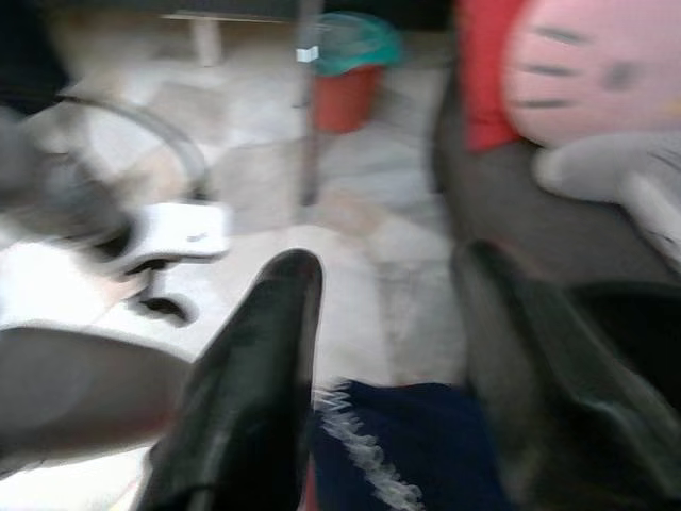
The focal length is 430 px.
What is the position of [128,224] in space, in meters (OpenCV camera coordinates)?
(-0.174, -0.021, 0.349)

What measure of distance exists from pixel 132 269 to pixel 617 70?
0.661m

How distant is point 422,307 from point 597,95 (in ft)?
1.793

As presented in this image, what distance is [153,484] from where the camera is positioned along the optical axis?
0.068m

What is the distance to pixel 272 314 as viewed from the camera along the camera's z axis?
0.229ft

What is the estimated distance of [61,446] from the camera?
0.275 m

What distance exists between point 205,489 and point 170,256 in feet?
1.018

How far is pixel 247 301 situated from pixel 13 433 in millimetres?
268

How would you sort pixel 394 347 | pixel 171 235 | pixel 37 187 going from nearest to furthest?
pixel 37 187 < pixel 171 235 < pixel 394 347

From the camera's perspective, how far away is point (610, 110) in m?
0.619

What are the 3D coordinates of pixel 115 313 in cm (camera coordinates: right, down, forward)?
(-50.4, 14.3, 94.9)

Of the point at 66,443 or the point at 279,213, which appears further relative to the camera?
the point at 279,213

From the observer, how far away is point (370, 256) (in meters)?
1.054

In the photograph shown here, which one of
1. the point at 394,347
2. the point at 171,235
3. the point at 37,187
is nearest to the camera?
the point at 37,187

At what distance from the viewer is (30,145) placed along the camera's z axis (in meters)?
0.272

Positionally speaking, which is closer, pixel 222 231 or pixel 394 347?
pixel 222 231

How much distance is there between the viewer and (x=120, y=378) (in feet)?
1.012

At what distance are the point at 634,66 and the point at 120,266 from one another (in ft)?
2.228

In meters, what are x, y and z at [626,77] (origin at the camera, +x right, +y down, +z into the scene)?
(0.394, -0.238, 0.591)

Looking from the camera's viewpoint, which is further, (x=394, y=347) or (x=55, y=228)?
(x=394, y=347)

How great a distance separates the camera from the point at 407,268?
103.9 centimetres

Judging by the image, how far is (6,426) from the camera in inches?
9.81

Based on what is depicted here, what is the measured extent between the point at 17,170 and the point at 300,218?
2.780ft
